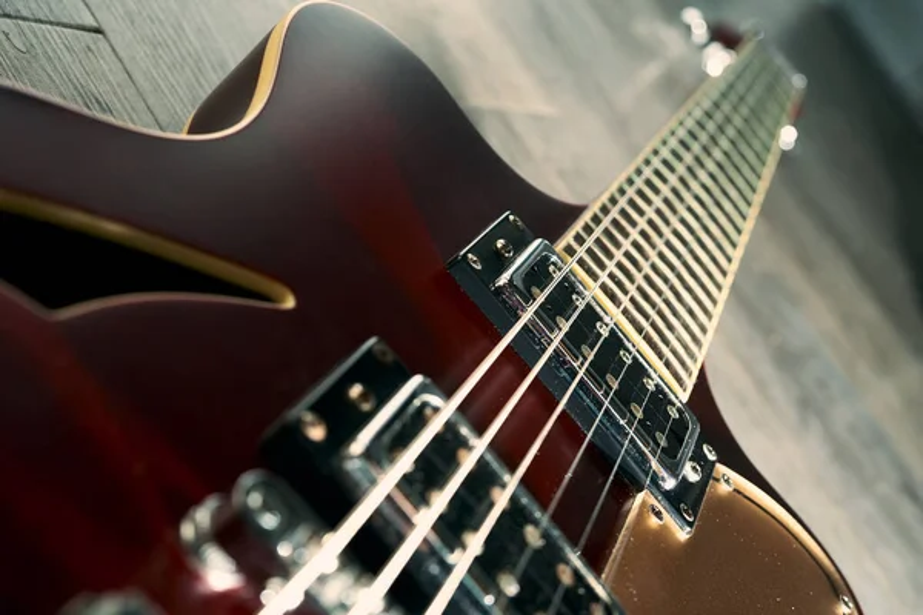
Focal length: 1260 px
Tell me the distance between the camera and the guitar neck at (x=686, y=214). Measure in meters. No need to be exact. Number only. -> 0.99
